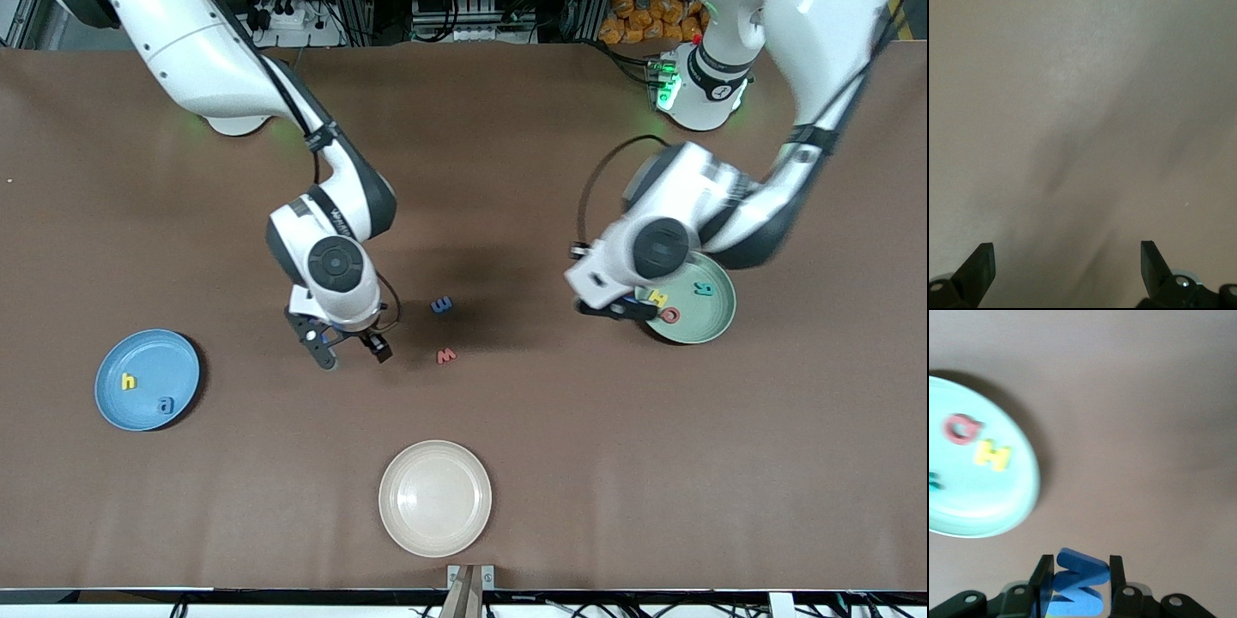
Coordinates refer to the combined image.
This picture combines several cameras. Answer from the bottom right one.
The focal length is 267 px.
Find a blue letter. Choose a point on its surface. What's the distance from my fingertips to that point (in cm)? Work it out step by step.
Where the fingertips would meet: at (1080, 578), depth ≈ 16.4 cm
Blue letter: at (1076, 584), depth ≈ 13.9 cm
Forward = object depth - fingertip depth = 13.9 - 16.4 = -2.5 cm
Right of the fingertips ≈ -0.1 cm
Down from the fingertips ≈ -0.7 cm
Total distance = √(forward² + right² + down²) = √((-2.5)² + (-0.1)² + (-0.7)²) = 2.6 cm
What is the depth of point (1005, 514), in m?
0.331
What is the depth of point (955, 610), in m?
0.101
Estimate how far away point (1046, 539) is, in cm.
37.4
